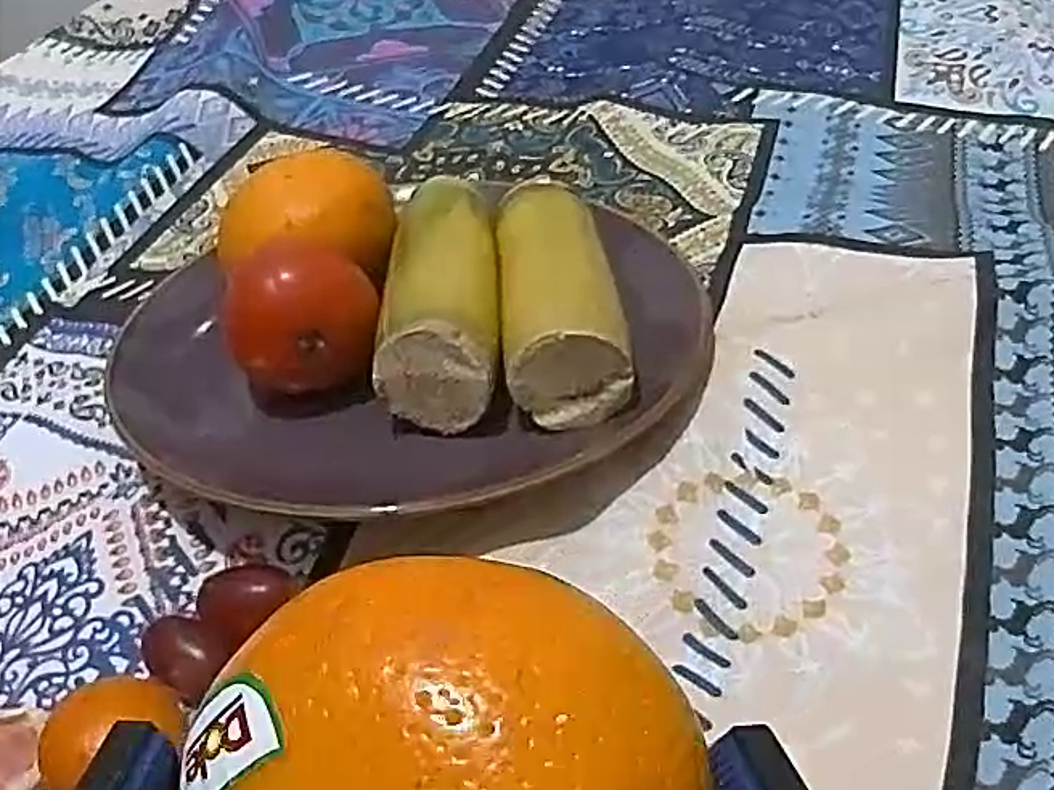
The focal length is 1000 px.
<question>Should a centred tool travel away from or towards the right side of the frame to grab the red fruit at [298, 309]?</question>
<answer>away from</answer>
<question>Of the two sideways gaps around the dark plate at [182, 403], is the gap to the left border the smaller one?</question>
<answer>yes</answer>
<question>With fake shallow focus locked on the nearest part of the scene, which of the orange at [449, 787] or the red fruit at [298, 309] would look softer?</question>
<answer>the red fruit</answer>
<question>If a horizontal line sweeps down the photo from its top edge, which would it touch first, the orange at [449, 787] or the red fruit at [298, 309]?</question>
<answer>the red fruit</answer>
